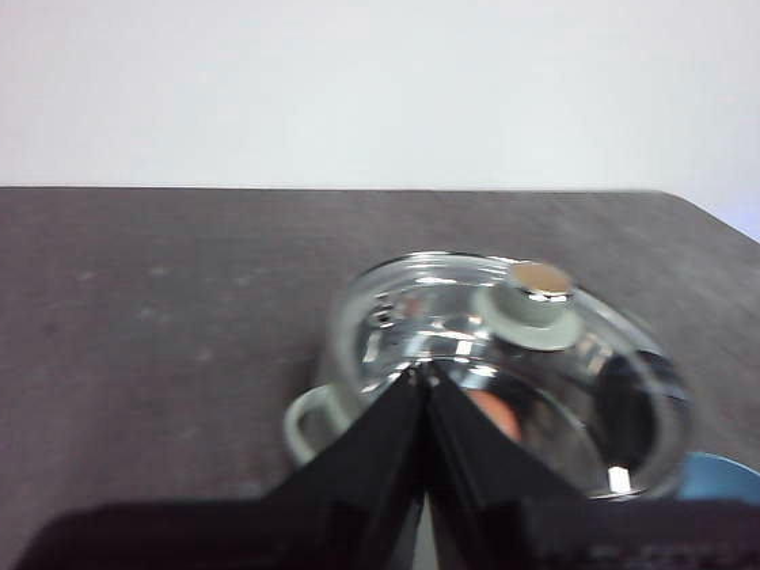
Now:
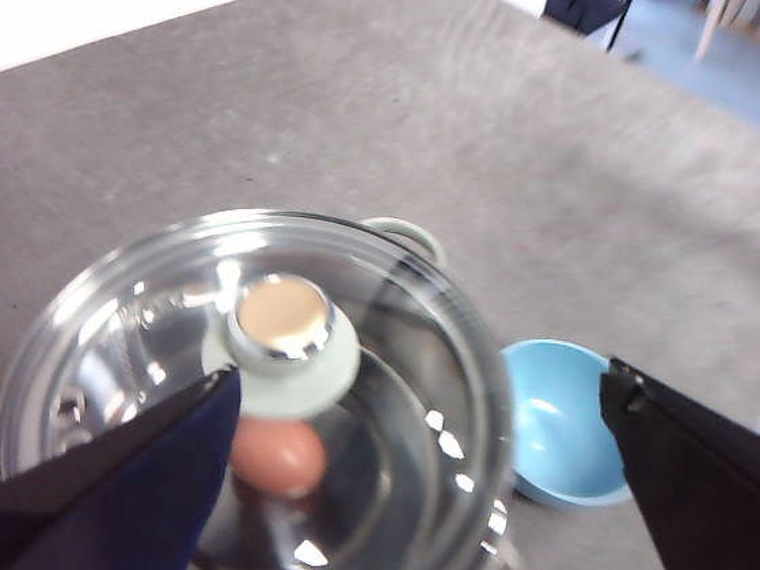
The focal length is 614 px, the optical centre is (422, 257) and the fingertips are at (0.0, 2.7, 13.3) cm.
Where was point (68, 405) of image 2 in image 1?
[382, 318]
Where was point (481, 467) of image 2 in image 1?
[663, 459]
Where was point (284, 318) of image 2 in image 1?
[539, 282]
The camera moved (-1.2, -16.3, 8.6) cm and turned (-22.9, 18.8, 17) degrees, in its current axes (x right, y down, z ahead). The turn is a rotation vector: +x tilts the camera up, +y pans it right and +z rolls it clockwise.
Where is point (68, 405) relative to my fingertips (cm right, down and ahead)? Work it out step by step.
In image 1: (382, 318)
Lens distortion: small
Corrected for the turn = (382, 318) rotated by (22.9, -18.8, -17) degrees = (145, 107)
Shift in y = 107 - 405 = -298 px
Pixels from centre = 107 - 257 = -150 px
Depth = (focal length * move down - pixels from centre * move ahead) / shift = (614 * (-16.3) - (-150) * 8.6) / (-298) = (-10008.2 - (-1290)) / (-298) = -8718.2 / (-298) = 29.3 cm
Right of the camera = (x - centre x) * depth / focal length = (68 - 422) * 29.3 / 614 = -16.9 cm
Down from the camera = (y - centre y) * depth / focal length = (405 - 257) * 29.3 / 614 = 7.1 cm
From the fingertips = (right, down, depth) - fingertips = (-16.9, 7.1, 29.3) - (0.0, 2.7, 13.3) = (-16.9, 4.4, 16.0) cm
Between the fingers? no
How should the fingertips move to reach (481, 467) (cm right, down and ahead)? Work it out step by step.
In image 1: (663, 459)
Lens distortion: small
Corrected for the turn = (663, 459) rotated by (22.9, -18.8, -17) degrees = (455, 160)
Shift in y = 160 - 467 = -307 px
Pixels from centre = 160 - 257 = -97 px
Depth = (focal length * move down - pixels from centre * move ahead) / shift = (614 * (-16.3) - (-97) * 8.6) / (-307) = (-10008.2 - (-834.2)) / (-307) = -9174 / (-307) = 29.9 cm
Right of the camera = (x - centre x) * depth / focal length = (481 - 422) * 29.9 / 614 = 2.9 cm
Down from the camera = (y - centre y) * depth / focal length = (467 - 257) * 29.9 / 614 = 10.2 cm
From the fingertips = (right, down, depth) - fingertips = (2.9, 10.2, 29.9) - (0.0, 2.7, 13.3) = (2.9, 7.5, 16.6) cm
Between the fingers? no
